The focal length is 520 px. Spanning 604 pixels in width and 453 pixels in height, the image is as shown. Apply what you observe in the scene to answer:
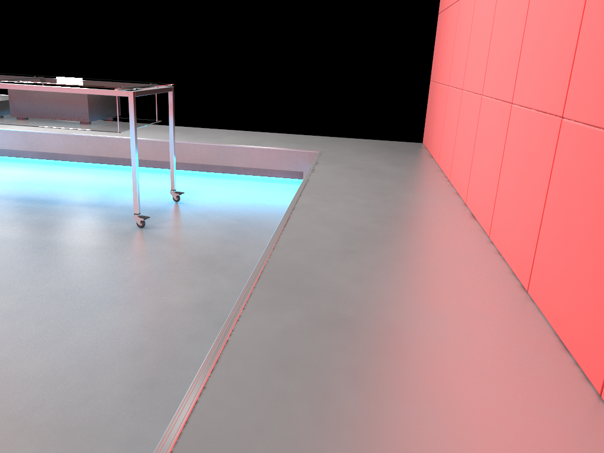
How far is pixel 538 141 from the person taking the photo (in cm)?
153

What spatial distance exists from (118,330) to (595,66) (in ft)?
4.99

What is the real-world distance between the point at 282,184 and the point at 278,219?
2.82 ft

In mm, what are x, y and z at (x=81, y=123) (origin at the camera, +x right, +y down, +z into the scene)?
(-1140, -532, 2706)

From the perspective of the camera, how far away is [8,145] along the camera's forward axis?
12.9ft

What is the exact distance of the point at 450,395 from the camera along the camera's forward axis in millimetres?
1022

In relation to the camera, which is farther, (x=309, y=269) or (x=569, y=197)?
(x=309, y=269)

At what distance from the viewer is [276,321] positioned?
1.27m

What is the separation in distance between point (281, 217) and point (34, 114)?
1.40 meters

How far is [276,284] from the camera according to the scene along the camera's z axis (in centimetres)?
148

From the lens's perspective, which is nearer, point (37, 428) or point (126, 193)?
point (37, 428)

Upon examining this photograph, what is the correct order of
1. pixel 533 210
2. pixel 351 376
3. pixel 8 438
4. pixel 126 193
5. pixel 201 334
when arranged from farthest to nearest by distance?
pixel 126 193 > pixel 201 334 > pixel 533 210 > pixel 8 438 > pixel 351 376

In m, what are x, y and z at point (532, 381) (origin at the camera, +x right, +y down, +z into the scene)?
(0.48, 0.32, 1.08)

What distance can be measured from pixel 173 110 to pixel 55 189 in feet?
3.19

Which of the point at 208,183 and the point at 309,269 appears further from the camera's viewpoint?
the point at 208,183

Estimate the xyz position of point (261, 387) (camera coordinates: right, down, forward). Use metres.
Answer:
(-0.08, 0.31, 1.02)

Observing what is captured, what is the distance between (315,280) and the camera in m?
1.52

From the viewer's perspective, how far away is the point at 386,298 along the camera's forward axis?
1.43 m

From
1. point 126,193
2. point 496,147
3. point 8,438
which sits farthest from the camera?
point 126,193

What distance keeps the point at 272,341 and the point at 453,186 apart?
74.8 inches

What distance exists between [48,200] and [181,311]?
1.69 m

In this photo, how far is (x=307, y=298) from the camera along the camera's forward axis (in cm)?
141

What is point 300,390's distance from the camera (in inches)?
39.9
